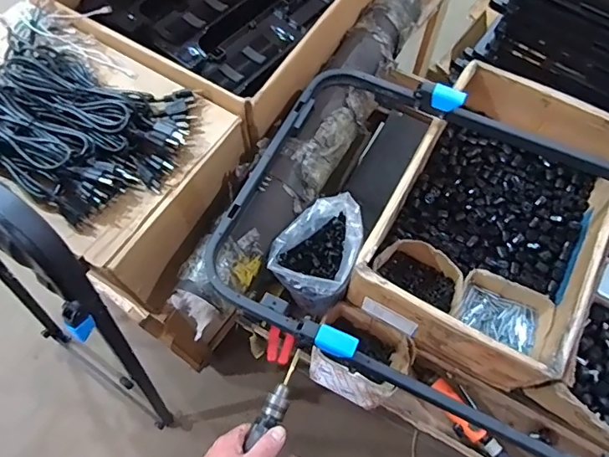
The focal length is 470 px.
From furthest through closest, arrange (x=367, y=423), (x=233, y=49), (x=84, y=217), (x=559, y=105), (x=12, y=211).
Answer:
1. (x=367, y=423)
2. (x=233, y=49)
3. (x=559, y=105)
4. (x=84, y=217)
5. (x=12, y=211)

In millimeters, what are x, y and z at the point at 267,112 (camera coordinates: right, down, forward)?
(-67, -209, 847)

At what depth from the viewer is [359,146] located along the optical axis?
3.774 feet

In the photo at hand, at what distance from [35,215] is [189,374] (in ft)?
3.18

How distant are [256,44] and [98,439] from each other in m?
1.26

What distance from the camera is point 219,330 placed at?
1.47m

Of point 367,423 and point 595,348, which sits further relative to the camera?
point 367,423

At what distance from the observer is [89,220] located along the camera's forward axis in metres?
0.73

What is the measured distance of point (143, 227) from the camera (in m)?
0.72

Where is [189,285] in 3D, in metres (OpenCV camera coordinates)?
(-0.182, 0.091, 0.744)

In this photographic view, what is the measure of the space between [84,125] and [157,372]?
91.1 cm

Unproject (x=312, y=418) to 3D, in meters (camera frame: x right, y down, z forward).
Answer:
(0.025, 0.597, 1.479)

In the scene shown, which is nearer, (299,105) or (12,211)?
(12,211)

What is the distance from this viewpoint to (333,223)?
85.0cm

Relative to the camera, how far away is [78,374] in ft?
5.00

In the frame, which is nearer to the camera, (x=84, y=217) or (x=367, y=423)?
(x=84, y=217)

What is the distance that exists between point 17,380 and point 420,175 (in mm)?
1439

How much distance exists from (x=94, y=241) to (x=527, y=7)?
1.63 m

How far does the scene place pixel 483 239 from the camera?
94.3cm

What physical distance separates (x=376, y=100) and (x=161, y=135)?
1.354ft

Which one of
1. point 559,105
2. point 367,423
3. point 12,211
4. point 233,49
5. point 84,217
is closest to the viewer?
point 12,211

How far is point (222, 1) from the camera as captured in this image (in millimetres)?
1051

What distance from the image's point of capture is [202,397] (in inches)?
57.60
